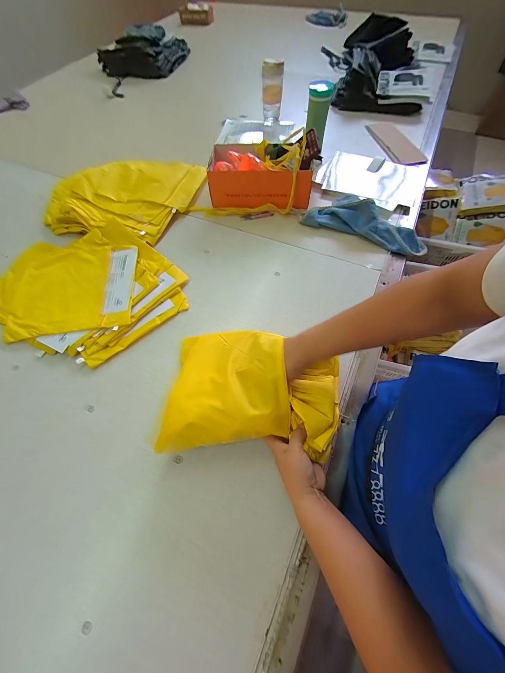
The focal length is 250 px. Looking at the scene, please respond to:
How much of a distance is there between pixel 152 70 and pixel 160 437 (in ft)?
5.809

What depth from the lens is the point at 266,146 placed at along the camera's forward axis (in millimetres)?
763

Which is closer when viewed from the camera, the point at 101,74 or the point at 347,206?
the point at 347,206

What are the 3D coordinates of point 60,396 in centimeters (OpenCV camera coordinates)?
(-41.1, 12.9, 53.5)

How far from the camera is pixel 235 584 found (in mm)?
386

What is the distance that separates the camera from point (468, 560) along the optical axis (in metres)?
0.155

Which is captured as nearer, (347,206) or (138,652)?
(138,652)

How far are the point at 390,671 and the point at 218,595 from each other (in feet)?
0.841

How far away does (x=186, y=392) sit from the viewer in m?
0.441

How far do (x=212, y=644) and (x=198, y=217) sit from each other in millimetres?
934

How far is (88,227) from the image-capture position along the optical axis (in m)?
0.745

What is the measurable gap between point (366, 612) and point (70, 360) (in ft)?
2.144

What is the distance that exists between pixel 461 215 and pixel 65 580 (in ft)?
7.043

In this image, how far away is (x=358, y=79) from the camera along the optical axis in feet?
3.783

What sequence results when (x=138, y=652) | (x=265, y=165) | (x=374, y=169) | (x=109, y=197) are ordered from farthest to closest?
(x=374, y=169) > (x=109, y=197) > (x=265, y=165) > (x=138, y=652)

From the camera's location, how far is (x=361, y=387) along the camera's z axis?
52.1 cm

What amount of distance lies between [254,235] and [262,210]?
103 mm

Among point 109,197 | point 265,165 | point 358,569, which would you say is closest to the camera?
point 358,569

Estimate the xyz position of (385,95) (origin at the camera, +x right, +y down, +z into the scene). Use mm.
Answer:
(635, -1147, 1190)

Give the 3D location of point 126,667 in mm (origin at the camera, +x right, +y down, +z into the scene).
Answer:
(-176, 462, 349)

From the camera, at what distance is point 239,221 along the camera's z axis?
781 mm

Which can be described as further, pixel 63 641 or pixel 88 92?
pixel 88 92

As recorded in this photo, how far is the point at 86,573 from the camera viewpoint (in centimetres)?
40.1
